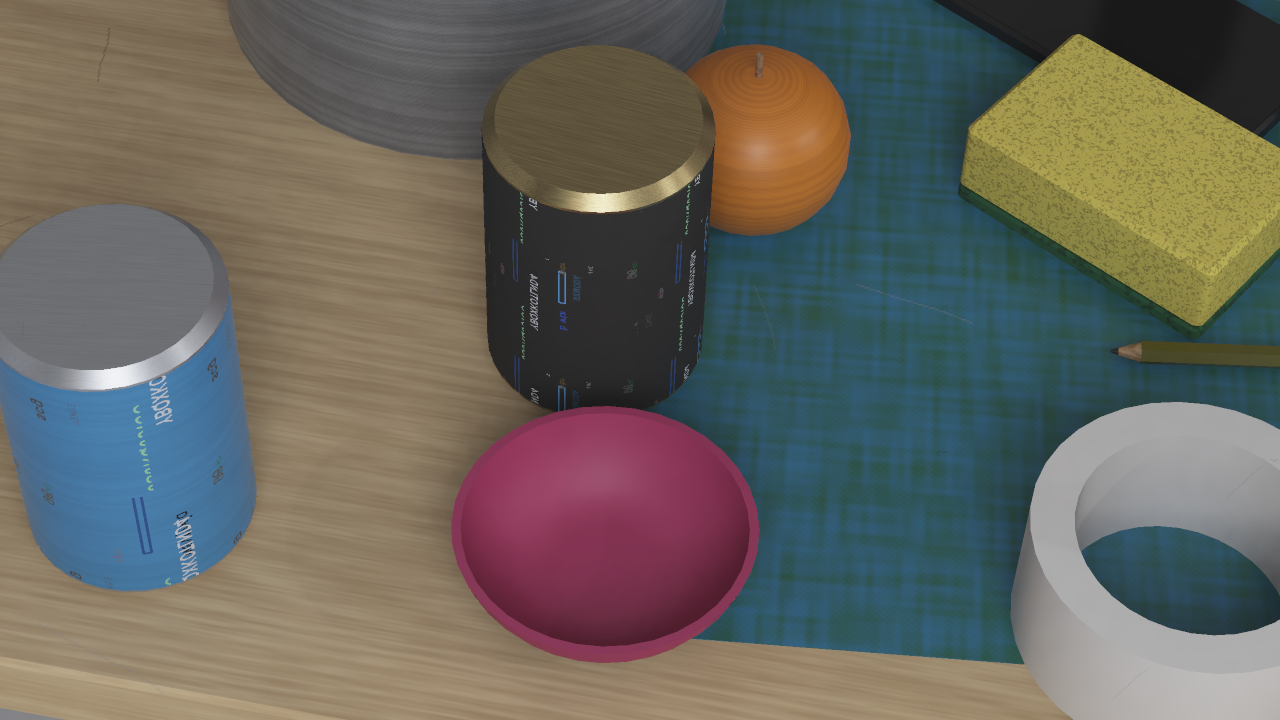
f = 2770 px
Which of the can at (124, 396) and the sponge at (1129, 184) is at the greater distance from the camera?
sponge
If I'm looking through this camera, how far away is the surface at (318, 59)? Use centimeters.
99.4
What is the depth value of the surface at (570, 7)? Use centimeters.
96.2
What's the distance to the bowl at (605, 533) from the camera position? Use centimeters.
90.1
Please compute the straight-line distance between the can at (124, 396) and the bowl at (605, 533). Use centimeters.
17.3
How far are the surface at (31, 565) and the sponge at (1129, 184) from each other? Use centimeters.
39.4
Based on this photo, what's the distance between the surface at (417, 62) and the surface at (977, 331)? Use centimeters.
21.8
